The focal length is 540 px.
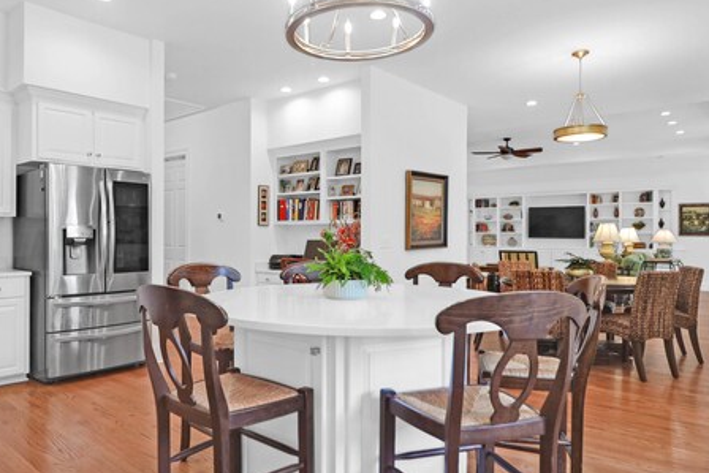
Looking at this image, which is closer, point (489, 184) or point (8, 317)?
point (8, 317)

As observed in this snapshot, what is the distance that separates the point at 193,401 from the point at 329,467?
53 cm

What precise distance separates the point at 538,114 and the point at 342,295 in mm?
6432

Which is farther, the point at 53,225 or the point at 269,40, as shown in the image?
the point at 269,40

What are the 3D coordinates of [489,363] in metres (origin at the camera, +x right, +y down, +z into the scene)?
(0.56, 0.53, 2.34)

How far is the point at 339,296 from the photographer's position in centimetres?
244

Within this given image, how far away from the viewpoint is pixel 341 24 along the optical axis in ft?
14.4

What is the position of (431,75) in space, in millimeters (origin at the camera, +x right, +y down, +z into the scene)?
(801, -1720, 5866)

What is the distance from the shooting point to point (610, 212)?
1231 cm

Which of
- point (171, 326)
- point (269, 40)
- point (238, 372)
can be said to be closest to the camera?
point (171, 326)

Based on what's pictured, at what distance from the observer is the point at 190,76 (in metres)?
5.69

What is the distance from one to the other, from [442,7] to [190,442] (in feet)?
11.5

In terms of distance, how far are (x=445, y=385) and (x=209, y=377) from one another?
92cm

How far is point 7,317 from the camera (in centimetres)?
385

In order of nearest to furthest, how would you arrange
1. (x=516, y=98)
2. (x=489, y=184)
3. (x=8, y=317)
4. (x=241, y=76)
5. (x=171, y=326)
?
(x=171, y=326) < (x=8, y=317) < (x=241, y=76) < (x=516, y=98) < (x=489, y=184)

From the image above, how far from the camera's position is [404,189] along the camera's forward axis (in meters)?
5.99

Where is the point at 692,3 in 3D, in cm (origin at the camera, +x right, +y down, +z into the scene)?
(248, -172, 425)

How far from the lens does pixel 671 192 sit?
11.6 metres

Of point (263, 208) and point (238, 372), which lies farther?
point (263, 208)

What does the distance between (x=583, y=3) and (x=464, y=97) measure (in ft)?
8.65

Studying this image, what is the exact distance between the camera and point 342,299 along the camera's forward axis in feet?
7.99

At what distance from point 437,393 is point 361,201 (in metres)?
3.82

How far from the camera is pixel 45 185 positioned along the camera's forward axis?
3883mm
